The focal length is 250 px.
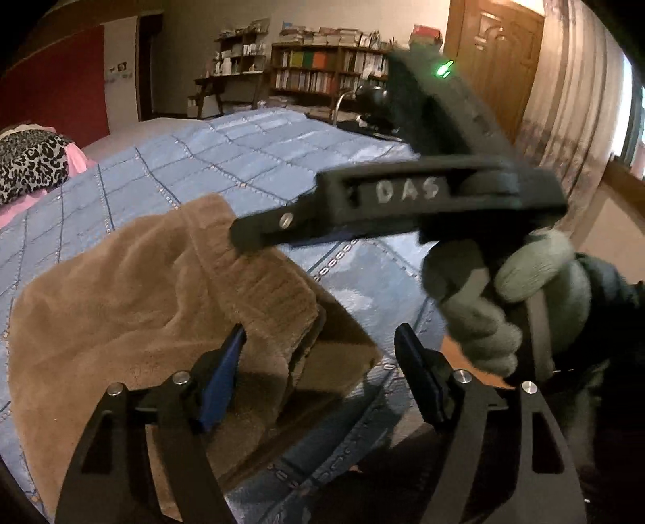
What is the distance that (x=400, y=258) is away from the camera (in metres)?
0.306

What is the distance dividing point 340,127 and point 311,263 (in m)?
1.517

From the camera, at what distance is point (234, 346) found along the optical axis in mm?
99

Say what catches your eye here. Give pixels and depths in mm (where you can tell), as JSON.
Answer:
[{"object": "blue quilted bedspread", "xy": [242, 161], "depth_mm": 511}, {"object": "wooden door", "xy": [500, 61]}]

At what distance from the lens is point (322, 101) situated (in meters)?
2.050

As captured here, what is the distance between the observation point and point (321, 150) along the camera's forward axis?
582 mm

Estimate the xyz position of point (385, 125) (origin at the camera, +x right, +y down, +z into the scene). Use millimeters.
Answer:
(431, -903, 1385)

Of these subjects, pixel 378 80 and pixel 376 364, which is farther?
pixel 378 80

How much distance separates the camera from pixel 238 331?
0.110 m

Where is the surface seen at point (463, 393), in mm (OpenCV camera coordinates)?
(48, 42, 64)

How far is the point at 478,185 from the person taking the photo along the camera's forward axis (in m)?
0.072

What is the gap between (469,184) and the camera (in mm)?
74

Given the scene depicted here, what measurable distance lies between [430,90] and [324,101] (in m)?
2.466

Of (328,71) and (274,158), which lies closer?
(274,158)

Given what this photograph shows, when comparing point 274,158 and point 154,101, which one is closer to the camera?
point 274,158

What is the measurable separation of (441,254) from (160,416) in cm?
13.7

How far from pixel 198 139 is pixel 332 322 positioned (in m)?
0.680

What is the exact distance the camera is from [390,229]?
97mm
